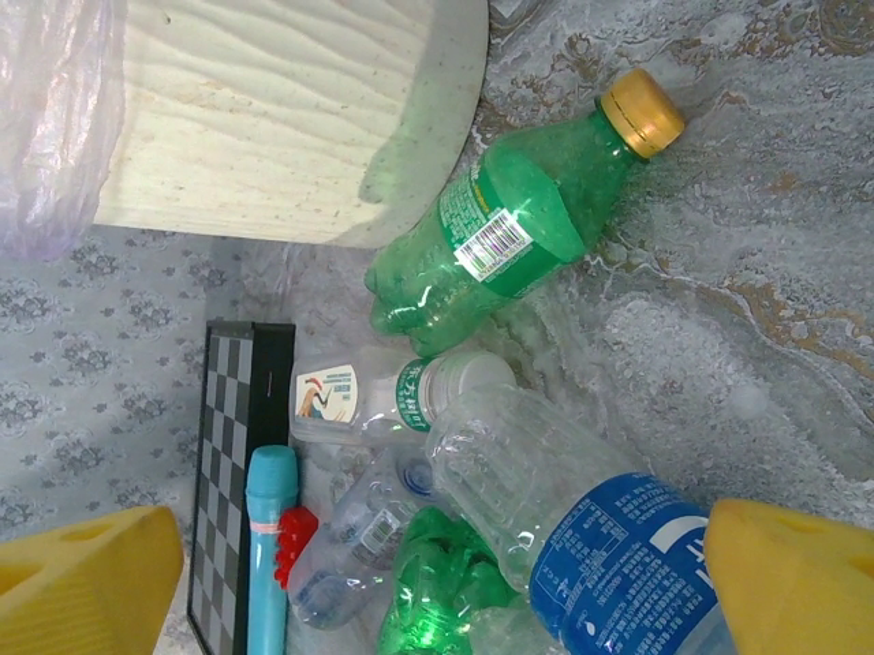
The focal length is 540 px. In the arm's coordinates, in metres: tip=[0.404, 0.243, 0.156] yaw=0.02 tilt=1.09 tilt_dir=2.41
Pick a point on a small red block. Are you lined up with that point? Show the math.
Small red block: at (291, 539)
Where the gripper would land if lowered straight down: (786, 483)
Offset right in the picture ≈ -0.384 m
Offset up in the picture ≈ -0.063 m
Picture right, in the arm's axes = (cos(yaw), sin(yaw)) = (cos(0.02), sin(0.02)) = (1.000, 0.020)
Picture up, in the arm's axes = (-sin(yaw), cos(yaw)) = (-0.020, 1.000)
Move = offset right × picture right + offset up × picture up = -0.384 × (1.000, 0.020) + (-0.063) × (-0.020, 1.000) = (-0.383, -0.071) m
Target = tip + move = (0.404, 0.243) + (-0.383, -0.071) = (0.021, 0.172) m
Distance to move = √((-0.383)² + (-0.071)²) = 0.390 m
Lined up (within 0.02 m)? 0.390 ≥ 0.02, so no
